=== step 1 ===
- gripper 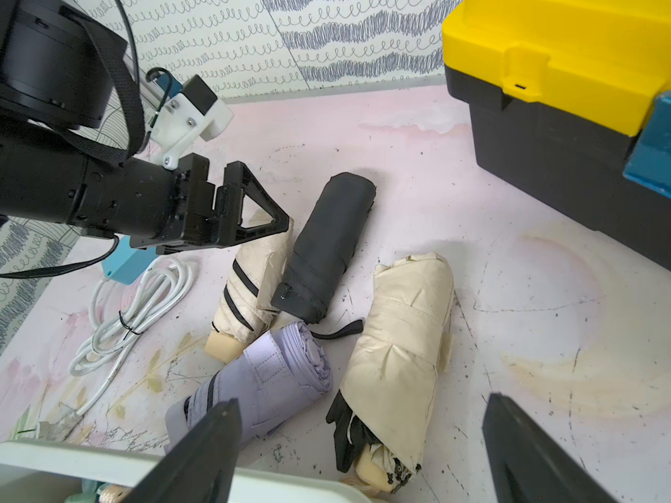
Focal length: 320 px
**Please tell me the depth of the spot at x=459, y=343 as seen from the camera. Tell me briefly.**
Somewhere near 276 millimetres.

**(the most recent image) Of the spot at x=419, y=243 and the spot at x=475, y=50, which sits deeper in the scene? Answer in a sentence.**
That's the spot at x=419, y=243.

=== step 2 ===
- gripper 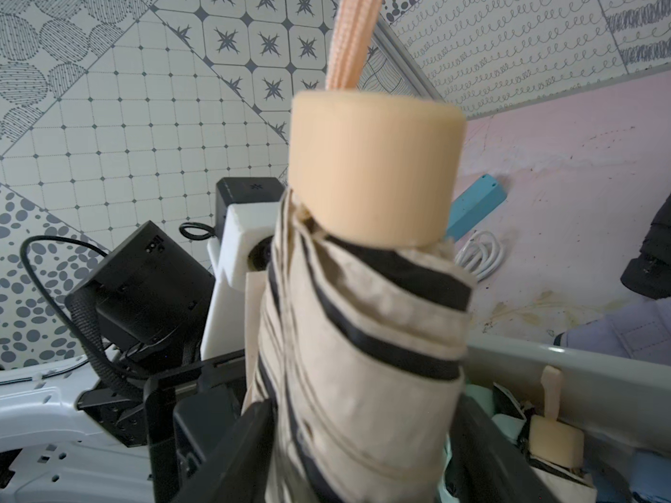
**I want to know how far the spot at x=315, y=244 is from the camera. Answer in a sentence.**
It's roughly 64 millimetres from the lens.

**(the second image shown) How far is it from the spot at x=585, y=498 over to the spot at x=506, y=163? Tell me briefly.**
~481 millimetres

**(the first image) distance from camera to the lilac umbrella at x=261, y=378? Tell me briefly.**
Approximately 292 millimetres.

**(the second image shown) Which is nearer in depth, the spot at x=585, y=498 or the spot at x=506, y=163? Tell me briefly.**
Looks like the spot at x=585, y=498.

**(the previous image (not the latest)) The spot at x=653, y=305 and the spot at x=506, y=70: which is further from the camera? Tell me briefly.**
Probably the spot at x=653, y=305.

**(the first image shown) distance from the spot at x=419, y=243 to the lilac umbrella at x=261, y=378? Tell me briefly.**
roughly 193 millimetres

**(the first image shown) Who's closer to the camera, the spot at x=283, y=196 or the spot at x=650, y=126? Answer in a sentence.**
It looks like the spot at x=650, y=126 is nearer.

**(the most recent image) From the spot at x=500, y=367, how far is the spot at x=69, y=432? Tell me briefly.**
Around 349 millimetres.

